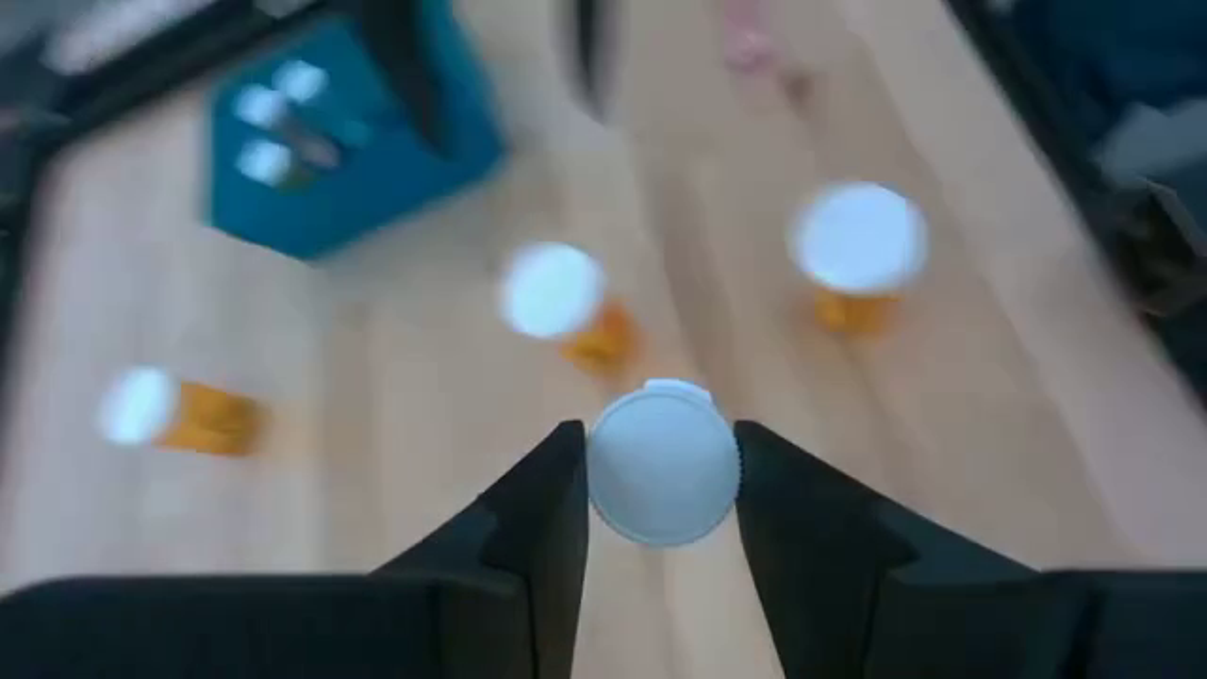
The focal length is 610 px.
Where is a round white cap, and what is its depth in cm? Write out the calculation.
Pixel: (664, 461)
Opposite edges: (663, 380), (663, 546)
Apparent size = 546 - 380 = 166 px
Real size ≈ 2.8 cm
Depth = focal length · real size / apparent size = 610 · 2.8 / 166 = 10.3 cm
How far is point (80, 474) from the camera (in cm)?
42.6
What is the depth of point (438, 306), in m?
0.373
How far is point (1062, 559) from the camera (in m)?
0.235
